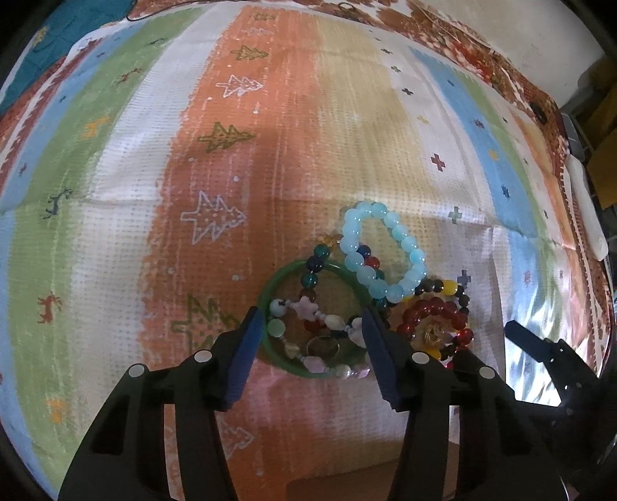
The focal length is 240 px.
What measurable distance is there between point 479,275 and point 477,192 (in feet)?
0.305

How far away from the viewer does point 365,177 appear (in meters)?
0.167

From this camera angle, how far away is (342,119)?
0.595ft

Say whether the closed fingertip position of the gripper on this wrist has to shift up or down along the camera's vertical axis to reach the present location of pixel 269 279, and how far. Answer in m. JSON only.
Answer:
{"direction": "up", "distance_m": 0.020}

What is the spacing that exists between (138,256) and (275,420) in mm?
129

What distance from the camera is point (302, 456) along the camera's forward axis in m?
0.110

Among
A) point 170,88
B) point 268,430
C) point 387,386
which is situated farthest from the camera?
point 170,88

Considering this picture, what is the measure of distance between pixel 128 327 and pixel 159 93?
7.79 inches

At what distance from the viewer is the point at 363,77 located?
21.0 centimetres

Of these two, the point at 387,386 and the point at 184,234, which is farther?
the point at 184,234

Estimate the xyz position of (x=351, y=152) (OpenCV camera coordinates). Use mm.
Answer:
(31, -80, 172)

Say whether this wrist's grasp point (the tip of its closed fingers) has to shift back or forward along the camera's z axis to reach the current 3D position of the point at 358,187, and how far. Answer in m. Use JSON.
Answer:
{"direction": "forward", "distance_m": 0.033}

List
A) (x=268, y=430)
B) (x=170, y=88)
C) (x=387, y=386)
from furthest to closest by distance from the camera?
(x=170, y=88)
(x=268, y=430)
(x=387, y=386)

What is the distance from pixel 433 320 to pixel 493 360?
0.091m

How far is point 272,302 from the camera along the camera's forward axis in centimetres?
13.1

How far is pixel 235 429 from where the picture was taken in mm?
105

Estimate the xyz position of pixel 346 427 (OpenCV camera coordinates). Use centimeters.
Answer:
(2.2, 11.3, 12.3)

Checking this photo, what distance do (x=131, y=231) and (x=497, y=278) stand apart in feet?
0.992

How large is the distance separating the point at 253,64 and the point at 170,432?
0.313 metres

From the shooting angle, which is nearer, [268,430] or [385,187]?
[268,430]

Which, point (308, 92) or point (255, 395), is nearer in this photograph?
point (255, 395)

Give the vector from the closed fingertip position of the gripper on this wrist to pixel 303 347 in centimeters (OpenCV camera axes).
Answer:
(-0.5, 2.0, 0.1)

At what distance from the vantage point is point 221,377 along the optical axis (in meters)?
0.068

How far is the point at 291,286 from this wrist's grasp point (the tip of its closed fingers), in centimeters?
2.2

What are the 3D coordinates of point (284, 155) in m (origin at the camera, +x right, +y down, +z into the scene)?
(-0.020, -0.071, 0.158)

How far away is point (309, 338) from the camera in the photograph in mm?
134

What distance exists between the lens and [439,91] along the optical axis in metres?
0.253
